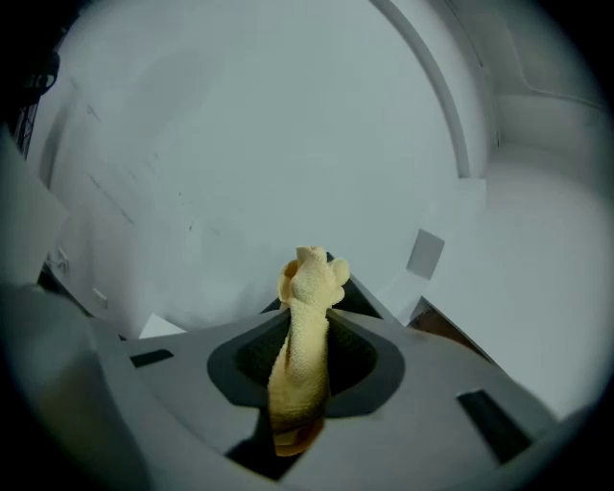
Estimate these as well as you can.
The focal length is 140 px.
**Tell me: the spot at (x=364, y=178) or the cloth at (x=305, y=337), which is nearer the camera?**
The cloth at (x=305, y=337).

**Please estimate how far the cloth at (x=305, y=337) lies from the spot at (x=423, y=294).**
32.3 inches.

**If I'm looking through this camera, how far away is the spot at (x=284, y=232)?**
16.8 inches.

